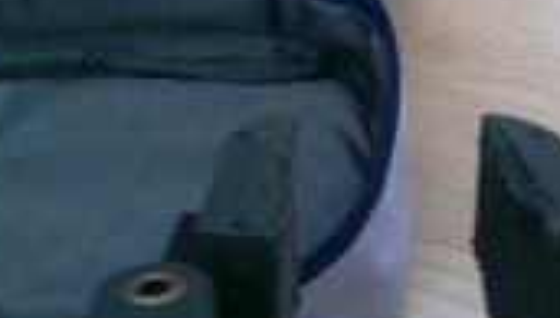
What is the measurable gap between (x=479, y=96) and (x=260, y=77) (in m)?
0.067

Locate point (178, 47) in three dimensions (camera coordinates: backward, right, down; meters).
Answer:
(-0.225, -0.031, -0.035)

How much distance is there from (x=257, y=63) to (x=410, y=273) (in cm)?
8.0

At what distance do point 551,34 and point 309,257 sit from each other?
0.431 ft

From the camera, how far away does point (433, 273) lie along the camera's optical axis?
0.181m

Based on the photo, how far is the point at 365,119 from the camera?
201mm

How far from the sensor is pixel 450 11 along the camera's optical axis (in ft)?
0.767

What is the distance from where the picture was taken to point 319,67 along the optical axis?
21.2 centimetres

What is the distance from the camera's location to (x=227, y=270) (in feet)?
0.246

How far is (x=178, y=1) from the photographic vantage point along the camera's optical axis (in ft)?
0.695

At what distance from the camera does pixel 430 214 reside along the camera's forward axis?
0.626 feet

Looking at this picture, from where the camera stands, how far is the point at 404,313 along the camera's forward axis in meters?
0.176

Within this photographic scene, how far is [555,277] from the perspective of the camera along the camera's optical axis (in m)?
0.071

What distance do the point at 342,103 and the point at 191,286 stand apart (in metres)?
0.139

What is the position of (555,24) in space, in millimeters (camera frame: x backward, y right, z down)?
(-224, 90, -44)

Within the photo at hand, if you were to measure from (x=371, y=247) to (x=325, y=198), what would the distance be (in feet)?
0.123

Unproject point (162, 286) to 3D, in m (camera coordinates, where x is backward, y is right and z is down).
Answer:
(-0.073, -0.012, 0.013)

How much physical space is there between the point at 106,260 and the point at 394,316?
74mm
